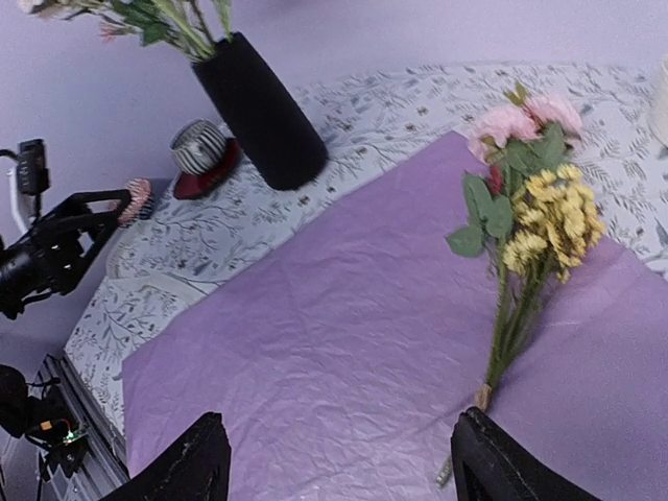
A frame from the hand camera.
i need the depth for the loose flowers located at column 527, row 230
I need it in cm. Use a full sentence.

In this image, the depth of the loose flowers located at column 527, row 230 is roughly 25.9 cm.

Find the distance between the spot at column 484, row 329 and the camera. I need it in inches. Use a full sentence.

In camera coordinates, the spot at column 484, row 329 has a depth of 10.3 in.

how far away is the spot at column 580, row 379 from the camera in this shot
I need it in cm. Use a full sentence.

The spot at column 580, row 379 appears at a camera distance of 20.2 cm.

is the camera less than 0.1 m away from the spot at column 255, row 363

no

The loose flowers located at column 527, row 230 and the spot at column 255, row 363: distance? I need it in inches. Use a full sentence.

The direct distance between the loose flowers located at column 527, row 230 and the spot at column 255, row 363 works out to 10.9 in.

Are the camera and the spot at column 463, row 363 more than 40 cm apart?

no

